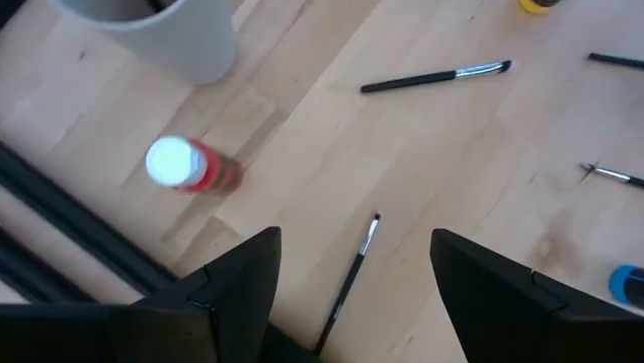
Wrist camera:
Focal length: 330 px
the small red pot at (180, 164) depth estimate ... 180 millimetres
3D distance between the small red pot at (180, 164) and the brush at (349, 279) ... 165 millimetres
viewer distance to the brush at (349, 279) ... 273 millimetres
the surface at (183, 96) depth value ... 282 millimetres
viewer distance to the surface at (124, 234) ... 274 millimetres
